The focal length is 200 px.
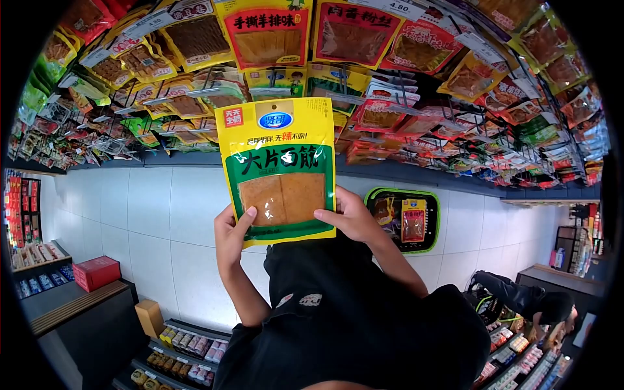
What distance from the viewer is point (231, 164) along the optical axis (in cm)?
30.7

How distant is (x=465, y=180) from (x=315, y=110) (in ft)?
5.652

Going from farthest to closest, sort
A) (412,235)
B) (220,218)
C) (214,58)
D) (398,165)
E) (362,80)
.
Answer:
(398,165)
(412,235)
(362,80)
(214,58)
(220,218)

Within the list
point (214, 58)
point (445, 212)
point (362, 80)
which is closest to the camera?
point (214, 58)

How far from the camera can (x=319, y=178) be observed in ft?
1.125

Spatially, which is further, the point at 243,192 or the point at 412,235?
the point at 412,235

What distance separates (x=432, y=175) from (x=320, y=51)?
1.335 metres

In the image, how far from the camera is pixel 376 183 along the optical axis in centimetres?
149.3

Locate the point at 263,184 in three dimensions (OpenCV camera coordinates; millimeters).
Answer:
(-77, -26, 331)

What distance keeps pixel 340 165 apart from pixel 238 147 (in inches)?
44.25

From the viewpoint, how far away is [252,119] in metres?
0.286

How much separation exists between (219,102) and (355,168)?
1025 millimetres

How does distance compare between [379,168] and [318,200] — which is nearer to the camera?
[318,200]

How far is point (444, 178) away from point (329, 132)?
149.8cm

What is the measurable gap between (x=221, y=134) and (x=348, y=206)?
24.0 centimetres

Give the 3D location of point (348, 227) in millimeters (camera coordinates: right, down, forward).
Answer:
(64, 47, 330)

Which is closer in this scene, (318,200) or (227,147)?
(227,147)

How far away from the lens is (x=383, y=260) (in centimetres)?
35.2

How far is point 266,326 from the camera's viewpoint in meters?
0.272

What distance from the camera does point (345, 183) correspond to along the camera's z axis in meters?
1.561

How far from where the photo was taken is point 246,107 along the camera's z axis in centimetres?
27.5

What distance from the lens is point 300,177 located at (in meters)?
0.338

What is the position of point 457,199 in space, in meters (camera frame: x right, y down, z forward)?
(1.383, 0.002, 1.512)
